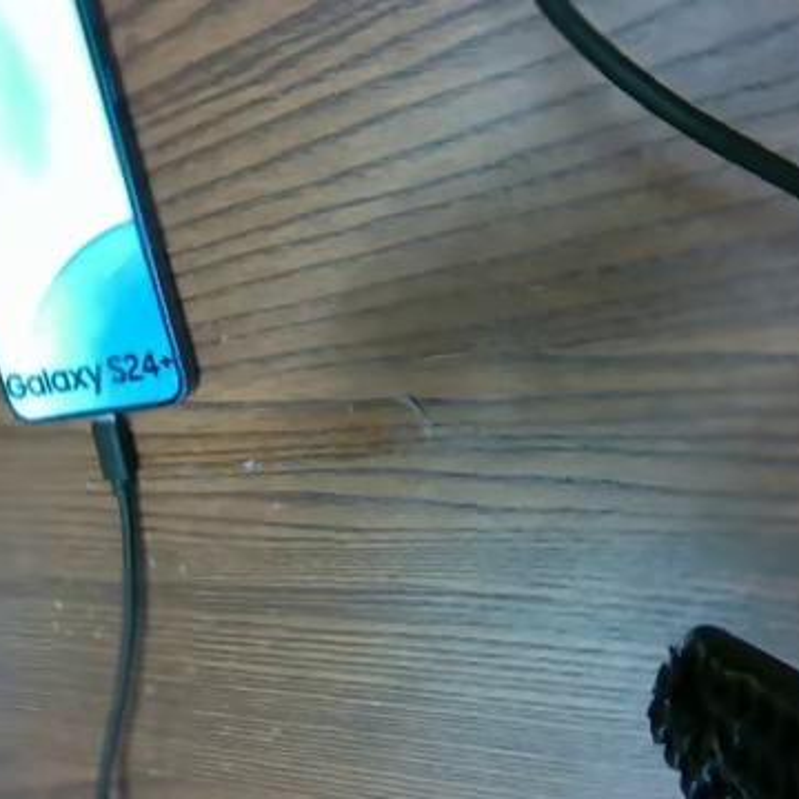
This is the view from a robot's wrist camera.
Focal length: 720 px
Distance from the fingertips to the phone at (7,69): 19.8 centimetres.
